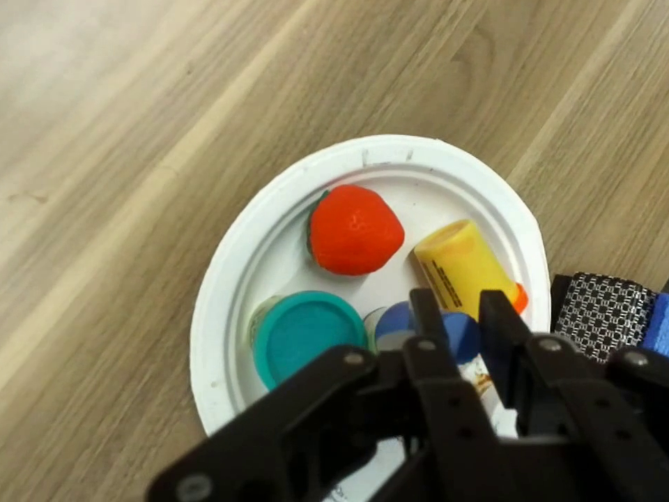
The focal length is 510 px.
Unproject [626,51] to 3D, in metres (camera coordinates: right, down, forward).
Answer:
(0.202, -0.138, 0.342)

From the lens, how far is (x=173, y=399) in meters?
0.262

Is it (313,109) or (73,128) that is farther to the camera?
(313,109)

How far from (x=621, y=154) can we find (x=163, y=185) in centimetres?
30.3

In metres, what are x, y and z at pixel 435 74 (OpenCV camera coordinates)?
(0.059, -0.102, 0.293)

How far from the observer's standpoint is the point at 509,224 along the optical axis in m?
0.299

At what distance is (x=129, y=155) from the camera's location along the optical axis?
0.802 ft

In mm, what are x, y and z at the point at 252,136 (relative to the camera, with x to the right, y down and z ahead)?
(-41, -58, 262)

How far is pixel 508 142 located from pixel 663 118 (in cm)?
14.3

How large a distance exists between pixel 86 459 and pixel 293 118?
7.67 inches

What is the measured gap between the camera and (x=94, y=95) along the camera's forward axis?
0.778 feet

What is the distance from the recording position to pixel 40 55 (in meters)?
0.229

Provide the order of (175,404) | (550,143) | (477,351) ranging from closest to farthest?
(477,351) → (175,404) → (550,143)

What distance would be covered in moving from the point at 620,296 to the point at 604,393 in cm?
22.3

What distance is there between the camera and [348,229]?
24.0 cm

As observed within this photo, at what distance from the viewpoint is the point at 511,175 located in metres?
0.319

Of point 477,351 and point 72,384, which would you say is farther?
point 72,384

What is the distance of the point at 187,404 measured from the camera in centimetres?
26.4

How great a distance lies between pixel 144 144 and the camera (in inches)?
9.68

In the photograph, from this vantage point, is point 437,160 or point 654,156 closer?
point 437,160

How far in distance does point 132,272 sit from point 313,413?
176 mm

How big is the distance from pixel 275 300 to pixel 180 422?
0.078m

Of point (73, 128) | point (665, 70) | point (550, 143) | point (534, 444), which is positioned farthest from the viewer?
point (665, 70)
